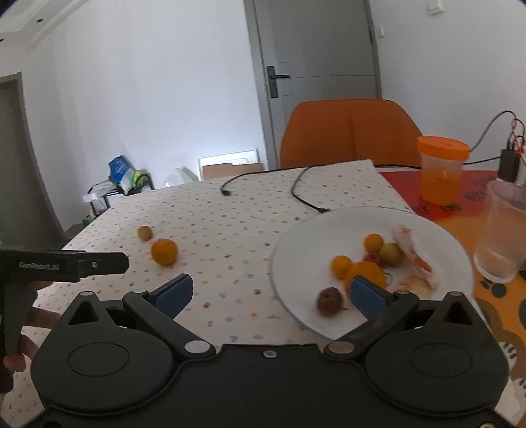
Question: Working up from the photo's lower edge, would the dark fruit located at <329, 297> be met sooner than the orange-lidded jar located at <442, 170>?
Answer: Yes

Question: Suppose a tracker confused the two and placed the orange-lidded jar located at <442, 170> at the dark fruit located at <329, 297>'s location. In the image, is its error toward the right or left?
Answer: Left

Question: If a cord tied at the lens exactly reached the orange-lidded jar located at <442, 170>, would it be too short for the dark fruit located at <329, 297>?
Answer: No

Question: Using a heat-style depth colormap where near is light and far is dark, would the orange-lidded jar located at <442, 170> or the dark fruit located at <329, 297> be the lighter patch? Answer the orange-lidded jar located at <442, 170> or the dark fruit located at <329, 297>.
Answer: The dark fruit

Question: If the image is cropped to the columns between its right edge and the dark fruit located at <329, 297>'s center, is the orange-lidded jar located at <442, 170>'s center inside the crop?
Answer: Yes

